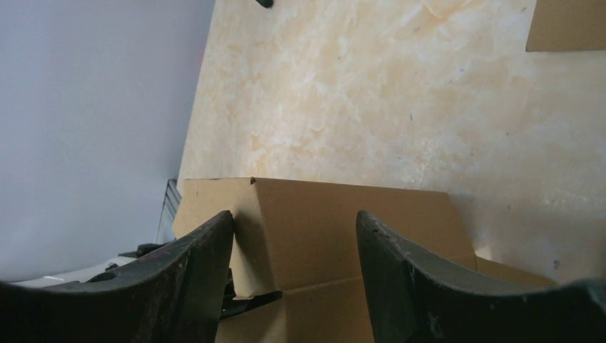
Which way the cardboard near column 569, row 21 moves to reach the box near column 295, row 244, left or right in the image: left.
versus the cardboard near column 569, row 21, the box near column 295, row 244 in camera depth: closer
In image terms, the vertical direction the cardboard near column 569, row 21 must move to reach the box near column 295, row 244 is down.
